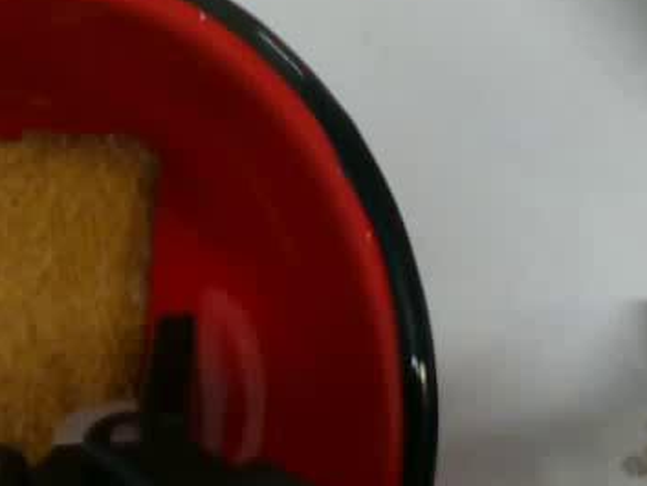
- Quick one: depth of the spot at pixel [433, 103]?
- 0.199 metres, roughly.
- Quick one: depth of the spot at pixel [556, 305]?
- 0.193 metres, roughly.
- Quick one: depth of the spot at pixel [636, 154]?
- 0.193 metres, roughly.
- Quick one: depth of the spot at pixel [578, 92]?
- 0.195 metres, roughly.
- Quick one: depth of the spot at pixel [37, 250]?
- 0.183 metres, roughly.
